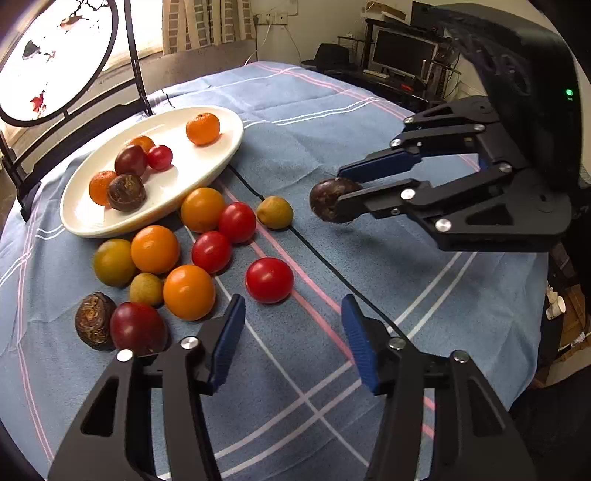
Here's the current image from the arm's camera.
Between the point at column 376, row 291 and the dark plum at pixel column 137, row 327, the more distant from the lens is the point at column 376, row 291.
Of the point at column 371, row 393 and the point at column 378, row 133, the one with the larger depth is the point at column 378, row 133.
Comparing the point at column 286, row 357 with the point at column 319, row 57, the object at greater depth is the point at column 319, row 57.
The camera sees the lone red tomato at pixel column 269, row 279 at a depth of 131 mm.
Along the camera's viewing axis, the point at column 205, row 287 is 128 mm out.
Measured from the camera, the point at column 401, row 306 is 141 mm away.
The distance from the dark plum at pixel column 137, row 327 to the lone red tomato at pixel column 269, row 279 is 86 mm.
